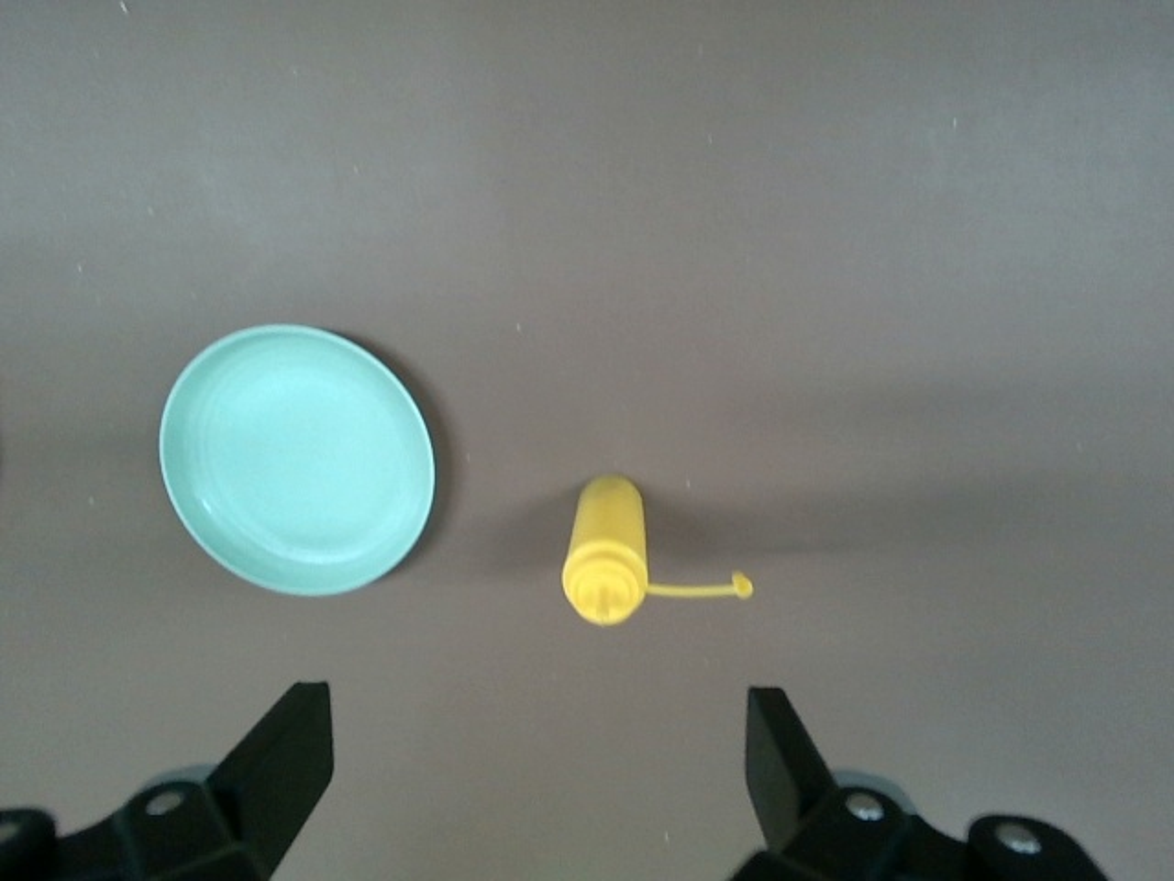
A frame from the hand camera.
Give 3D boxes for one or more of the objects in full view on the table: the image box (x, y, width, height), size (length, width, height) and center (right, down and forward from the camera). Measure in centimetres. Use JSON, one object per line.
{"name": "yellow squeeze bottle", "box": [563, 475, 189, 151], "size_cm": [9.9, 4.3, 15.3], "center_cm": [4.2, 5.9, 45.0]}
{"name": "turquoise plate", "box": [160, 325, 275, 272], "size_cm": [19.4, 19.3, 2.2], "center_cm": [-20.8, 1.6, 51.9]}

